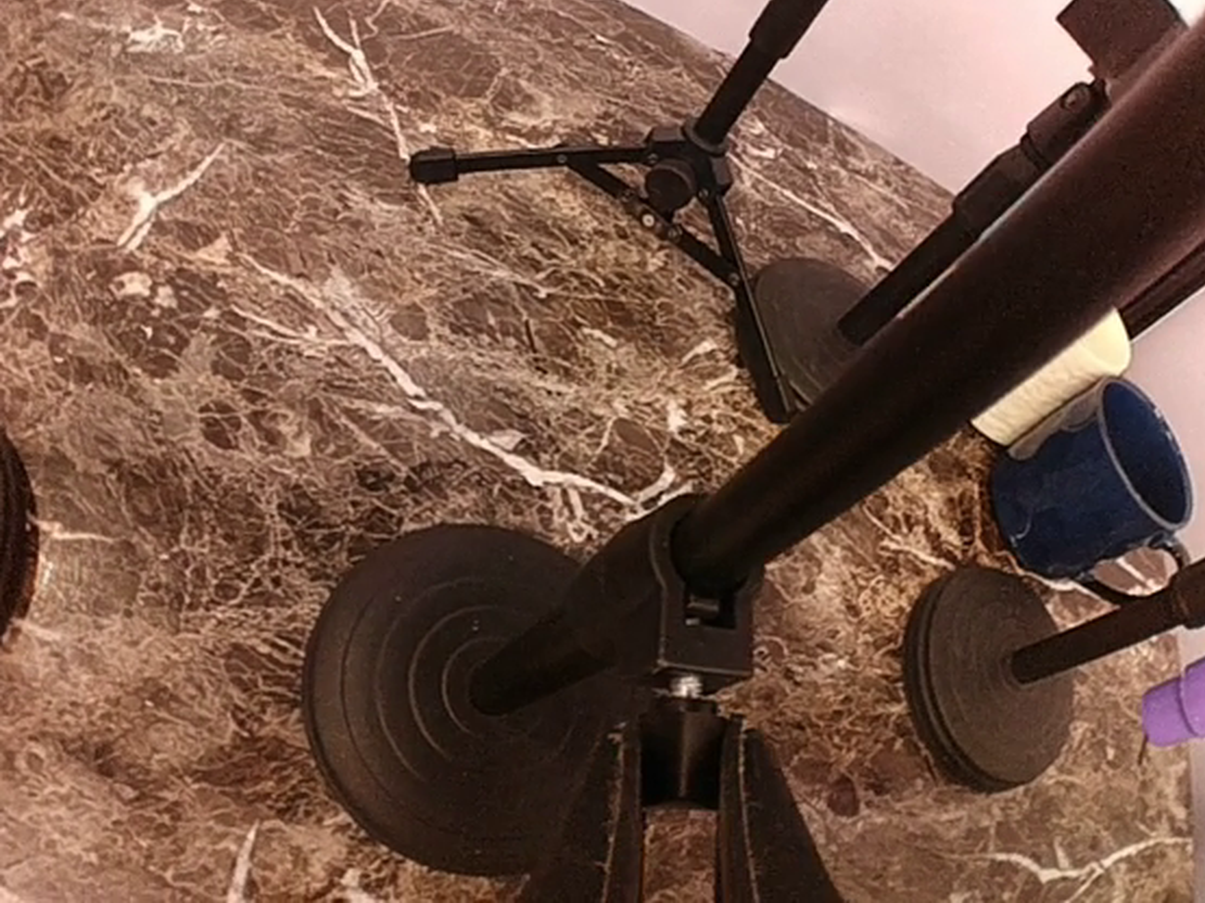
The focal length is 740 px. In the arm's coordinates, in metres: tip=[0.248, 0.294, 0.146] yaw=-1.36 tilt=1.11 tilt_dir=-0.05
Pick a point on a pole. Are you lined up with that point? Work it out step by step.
Pole: pixel (975, 339)
Where the gripper would land if lowered vertically: (477, 789)
Offset right in the picture ≈ -0.006 m (measured in the arm's xy plane; from this camera angle, the point appears right of the landing spot)
Offset up in the picture ≈ 0.026 m
Picture right, in the arm's axes = (cos(yaw), sin(yaw)) = (cos(-1.36), sin(-1.36)) = (0.209, -0.978)
Picture up, in the arm's axes = (-sin(yaw), cos(yaw)) = (0.978, 0.209)
Move = offset right × picture right + offset up × picture up = -0.006 × (0.209, -0.978) + 0.026 × (0.978, 0.209) = (0.024, 0.011) m
Goal = tip + move = (0.248, 0.294) + (0.024, 0.011) = (0.272, 0.305) m
Length of the move = √(0.024² + 0.011²) = 0.026 m
Lined up (within 0.02 m)? 0.026 ≥ 0.02, so no
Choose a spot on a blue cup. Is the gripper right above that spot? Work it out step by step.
Blue cup: pixel (1097, 491)
Where the gripper would land if lowered vertically: (477, 789)
Offset right in the picture ≈ 0.262 m
Offset up in the picture ≈ 0.127 m
Picture right, in the arm's axes = (cos(yaw), sin(yaw)) = (cos(-1.36), sin(-1.36)) = (0.209, -0.978)
Picture up, in the arm's axes = (-sin(yaw), cos(yaw)) = (0.978, 0.209)
Move = offset right × picture right + offset up × picture up = 0.262 × (0.209, -0.978) + 0.127 × (0.978, 0.209) = (0.179, -0.230) m
Goal = tip + move = (0.248, 0.294) + (0.179, -0.230) = (0.427, 0.064) m
Length of the move = √(0.179² + (-0.230)²) = 0.291 m
Lined up (within 0.02 m)? 0.291 ≥ 0.02, so no
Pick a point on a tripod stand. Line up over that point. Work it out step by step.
Tripod stand: pixel (674, 176)
Where the gripper would land if lowered vertically: (477, 789)
Offset right in the picture ≈ 0.042 m
Offset up in the picture ≈ 0.233 m
Picture right, in the arm's axes = (cos(yaw), sin(yaw)) = (cos(-1.36), sin(-1.36)) = (0.209, -0.978)
Picture up, in the arm's axes = (-sin(yaw), cos(yaw)) = (0.978, 0.209)
Move = offset right × picture right + offset up × picture up = 0.042 × (0.209, -0.978) + 0.233 × (0.978, 0.209) = (0.237, 0.008) m
Goal = tip + move = (0.248, 0.294) + (0.237, 0.008) = (0.485, 0.302) m
Length of the move = √(0.237² + 0.008²) = 0.237 m
Already lined up (within 0.02 m)? 0.237 ≥ 0.02, so no
